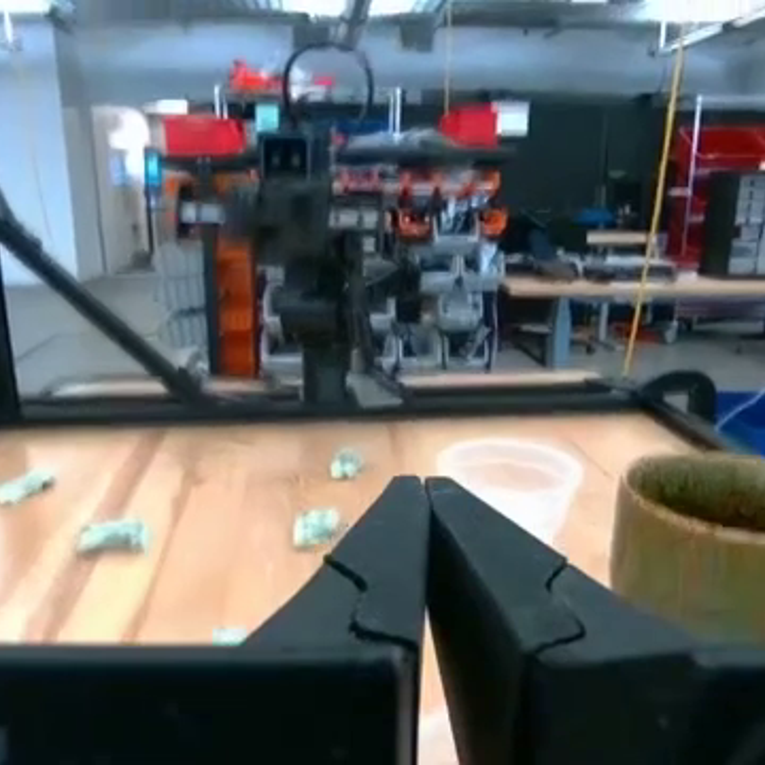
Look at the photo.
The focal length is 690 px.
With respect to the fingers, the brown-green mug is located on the right.
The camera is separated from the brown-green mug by twenty-nine centimetres.
